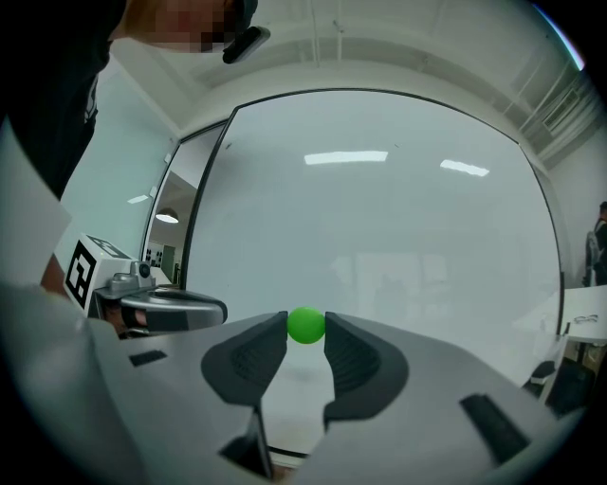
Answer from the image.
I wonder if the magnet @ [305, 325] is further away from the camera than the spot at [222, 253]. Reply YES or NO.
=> NO
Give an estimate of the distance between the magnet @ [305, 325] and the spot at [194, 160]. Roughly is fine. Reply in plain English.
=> That's roughly 1.94 meters.
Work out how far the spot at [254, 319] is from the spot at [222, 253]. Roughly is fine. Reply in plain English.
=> The distance is about 0.19 meters.
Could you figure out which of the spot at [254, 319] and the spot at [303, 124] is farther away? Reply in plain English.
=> The farther one is the spot at [303, 124].
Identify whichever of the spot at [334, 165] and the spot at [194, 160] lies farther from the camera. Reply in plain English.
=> The spot at [194, 160] is more distant.
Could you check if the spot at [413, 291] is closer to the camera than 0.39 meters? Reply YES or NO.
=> YES
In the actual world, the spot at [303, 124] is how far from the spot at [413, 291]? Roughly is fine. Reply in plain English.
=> Roughly 0.38 meters in a straight line.
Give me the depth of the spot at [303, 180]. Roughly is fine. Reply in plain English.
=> Approximately 0.23 meters.
